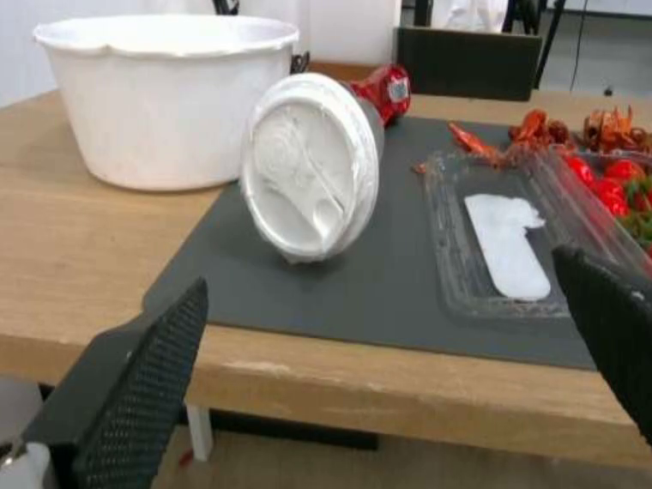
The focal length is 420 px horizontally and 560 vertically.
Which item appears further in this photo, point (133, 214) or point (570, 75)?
point (570, 75)

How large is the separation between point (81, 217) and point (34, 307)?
0.305ft

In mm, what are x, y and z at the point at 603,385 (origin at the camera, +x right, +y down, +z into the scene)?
(137, 52, 200)

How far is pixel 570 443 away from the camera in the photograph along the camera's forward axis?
0.630 ft

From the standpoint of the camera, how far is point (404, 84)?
0.514 meters

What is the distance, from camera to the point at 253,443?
110.3cm

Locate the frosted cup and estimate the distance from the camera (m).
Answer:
[314, 166], 0.245 m

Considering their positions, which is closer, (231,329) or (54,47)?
(231,329)

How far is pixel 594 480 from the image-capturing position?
103.4 centimetres

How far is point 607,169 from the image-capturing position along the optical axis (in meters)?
0.363

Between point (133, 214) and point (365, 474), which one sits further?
point (365, 474)

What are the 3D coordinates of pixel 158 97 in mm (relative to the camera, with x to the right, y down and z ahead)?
(-127, -84, 318)

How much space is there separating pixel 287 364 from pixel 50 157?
1.150 feet

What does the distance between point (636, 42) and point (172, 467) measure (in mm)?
2886

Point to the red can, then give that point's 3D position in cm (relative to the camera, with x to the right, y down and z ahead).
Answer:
[382, 89], at (6.6, -13.6, 48.3)

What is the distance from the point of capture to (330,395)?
0.691 ft

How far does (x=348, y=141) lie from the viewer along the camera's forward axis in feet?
0.770

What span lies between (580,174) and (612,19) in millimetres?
2627

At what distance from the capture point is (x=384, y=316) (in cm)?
24.2
